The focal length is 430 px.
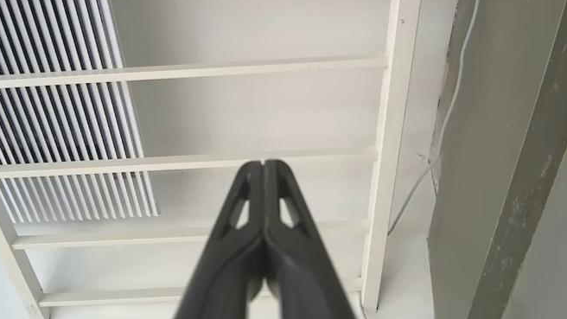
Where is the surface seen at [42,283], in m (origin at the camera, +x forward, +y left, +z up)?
(1.070, 0.626, -0.326)

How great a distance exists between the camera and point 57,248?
1.078 metres

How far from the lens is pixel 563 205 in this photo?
71.9 cm

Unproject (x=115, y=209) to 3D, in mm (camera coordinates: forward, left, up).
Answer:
(1000, 404, -120)

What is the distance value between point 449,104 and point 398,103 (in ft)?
0.759

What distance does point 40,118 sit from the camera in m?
0.841

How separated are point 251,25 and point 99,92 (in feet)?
1.195

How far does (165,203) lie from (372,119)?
1.932ft

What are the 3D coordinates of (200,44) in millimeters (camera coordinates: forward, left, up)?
(962, 193, 267)

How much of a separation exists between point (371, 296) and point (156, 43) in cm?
80.1

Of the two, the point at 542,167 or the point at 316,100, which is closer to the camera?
the point at 542,167

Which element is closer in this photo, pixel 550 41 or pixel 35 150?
pixel 550 41

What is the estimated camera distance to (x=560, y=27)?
23.22 inches

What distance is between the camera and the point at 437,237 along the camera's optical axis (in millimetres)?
1076

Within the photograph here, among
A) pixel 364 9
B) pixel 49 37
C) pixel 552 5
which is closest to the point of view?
pixel 552 5

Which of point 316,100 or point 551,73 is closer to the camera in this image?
point 551,73

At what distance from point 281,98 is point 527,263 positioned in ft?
2.013

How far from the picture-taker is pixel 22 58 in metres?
0.776

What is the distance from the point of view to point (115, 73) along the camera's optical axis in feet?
2.484

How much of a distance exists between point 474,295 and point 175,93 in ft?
2.593

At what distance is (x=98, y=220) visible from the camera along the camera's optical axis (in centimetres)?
103.4

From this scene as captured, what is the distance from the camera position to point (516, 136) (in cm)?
71.5

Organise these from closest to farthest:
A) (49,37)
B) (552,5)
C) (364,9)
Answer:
(552,5), (49,37), (364,9)
